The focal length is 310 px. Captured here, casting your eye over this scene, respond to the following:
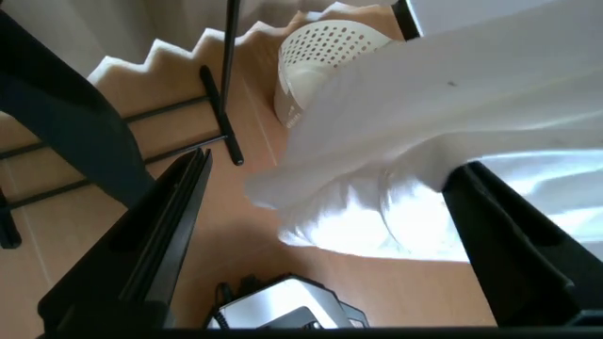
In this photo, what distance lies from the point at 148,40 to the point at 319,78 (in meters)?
0.665

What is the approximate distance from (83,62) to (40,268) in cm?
68.3

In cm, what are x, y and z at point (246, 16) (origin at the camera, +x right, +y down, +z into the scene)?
(-20.1, -57.4, 115.0)

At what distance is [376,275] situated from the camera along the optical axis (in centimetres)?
128.4

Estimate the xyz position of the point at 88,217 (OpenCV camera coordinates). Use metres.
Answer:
(-0.719, 0.162, 1.035)

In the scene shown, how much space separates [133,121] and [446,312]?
150.2 cm

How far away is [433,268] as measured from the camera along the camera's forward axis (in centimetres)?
136.0

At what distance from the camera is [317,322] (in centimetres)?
93.5

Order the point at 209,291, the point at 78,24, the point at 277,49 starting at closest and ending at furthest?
1. the point at 78,24
2. the point at 209,291
3. the point at 277,49

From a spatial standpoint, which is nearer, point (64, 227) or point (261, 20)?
point (64, 227)

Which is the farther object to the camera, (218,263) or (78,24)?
(218,263)

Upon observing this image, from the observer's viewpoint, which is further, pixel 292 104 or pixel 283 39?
pixel 283 39

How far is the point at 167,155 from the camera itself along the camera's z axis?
3.677 ft

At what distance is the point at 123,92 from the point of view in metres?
1.136

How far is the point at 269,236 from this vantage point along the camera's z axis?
1188 millimetres

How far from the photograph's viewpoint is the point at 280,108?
1175 millimetres

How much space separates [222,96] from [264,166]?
0.340 m

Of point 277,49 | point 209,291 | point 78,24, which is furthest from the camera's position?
point 277,49

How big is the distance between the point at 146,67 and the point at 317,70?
67.9 cm

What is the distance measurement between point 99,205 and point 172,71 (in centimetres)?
56.5

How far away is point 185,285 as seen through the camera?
107.2cm

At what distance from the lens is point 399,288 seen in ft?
4.268

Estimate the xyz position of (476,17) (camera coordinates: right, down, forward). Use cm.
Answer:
(67.3, -58.1, 116.9)
